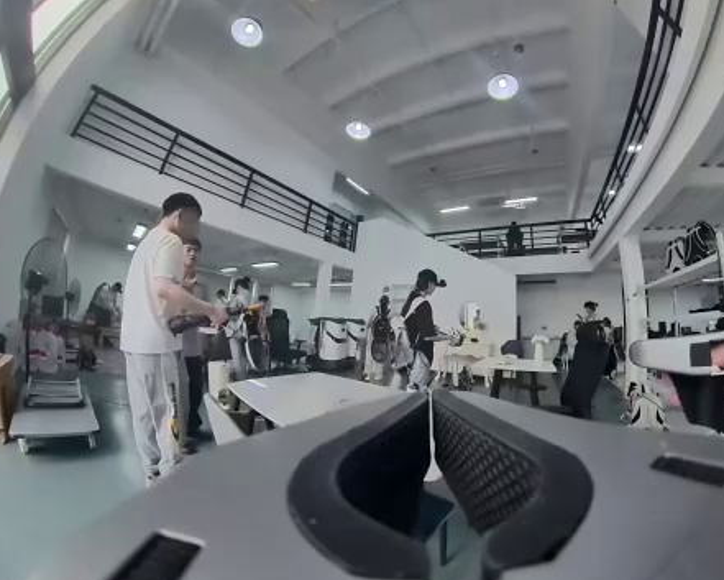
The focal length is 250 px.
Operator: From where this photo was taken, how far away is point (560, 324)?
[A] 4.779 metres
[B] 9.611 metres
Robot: A
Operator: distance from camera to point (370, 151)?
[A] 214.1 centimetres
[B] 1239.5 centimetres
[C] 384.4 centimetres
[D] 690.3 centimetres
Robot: D
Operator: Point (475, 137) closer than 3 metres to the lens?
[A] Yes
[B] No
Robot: B
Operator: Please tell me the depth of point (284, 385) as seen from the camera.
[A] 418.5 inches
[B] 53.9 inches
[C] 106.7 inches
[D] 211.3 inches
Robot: B
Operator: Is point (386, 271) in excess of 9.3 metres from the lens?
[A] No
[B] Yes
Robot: A
